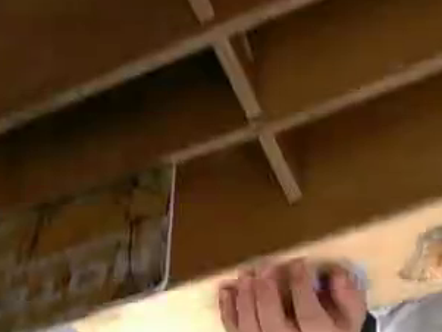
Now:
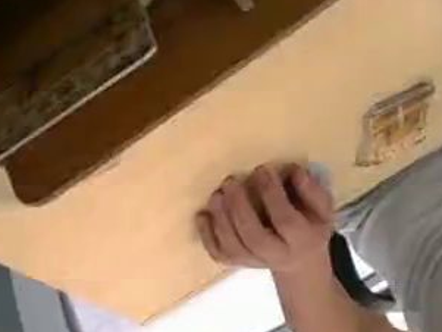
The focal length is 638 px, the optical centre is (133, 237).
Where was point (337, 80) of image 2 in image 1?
hidden
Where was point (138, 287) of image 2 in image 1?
out of view
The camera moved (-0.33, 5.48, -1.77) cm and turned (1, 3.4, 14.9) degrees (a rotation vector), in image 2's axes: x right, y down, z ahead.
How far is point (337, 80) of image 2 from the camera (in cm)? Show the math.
Same point in image 1: hidden, so can't triangulate
Depth by eye ≈ 46.7 cm
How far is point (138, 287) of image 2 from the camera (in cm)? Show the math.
Same point in image 1: out of view, so can't triangulate
Depth by eye ≈ 62.4 cm
